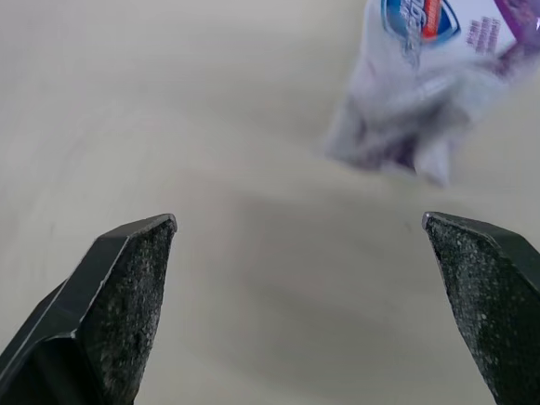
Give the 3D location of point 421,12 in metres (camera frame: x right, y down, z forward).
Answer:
(0.058, -0.073, 0.139)

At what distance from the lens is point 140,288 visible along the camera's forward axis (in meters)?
0.076

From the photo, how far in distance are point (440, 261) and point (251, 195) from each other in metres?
0.070

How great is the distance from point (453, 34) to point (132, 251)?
0.137 meters

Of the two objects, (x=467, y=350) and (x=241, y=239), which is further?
(x=241, y=239)

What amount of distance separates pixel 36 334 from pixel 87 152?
12.4 centimetres

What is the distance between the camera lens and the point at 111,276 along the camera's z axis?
6.4 centimetres

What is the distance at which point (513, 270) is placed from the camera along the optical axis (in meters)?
0.067

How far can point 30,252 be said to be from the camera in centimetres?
14.1

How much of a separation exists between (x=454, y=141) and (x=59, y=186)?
0.526ft

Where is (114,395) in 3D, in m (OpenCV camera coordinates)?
(-0.028, 0.035, 0.064)

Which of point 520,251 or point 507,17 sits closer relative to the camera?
point 520,251

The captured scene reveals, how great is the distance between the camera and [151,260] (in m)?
0.083

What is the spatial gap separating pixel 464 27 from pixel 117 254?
5.60 inches

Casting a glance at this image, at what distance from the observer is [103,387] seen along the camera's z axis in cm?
6.1

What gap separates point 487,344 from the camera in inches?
2.93

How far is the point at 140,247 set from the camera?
77 millimetres

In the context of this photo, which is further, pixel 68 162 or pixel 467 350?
pixel 68 162

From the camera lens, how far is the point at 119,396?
0.066 metres

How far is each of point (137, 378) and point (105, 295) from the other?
0.023 meters

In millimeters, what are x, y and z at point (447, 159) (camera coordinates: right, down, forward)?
(64, -16, 131)
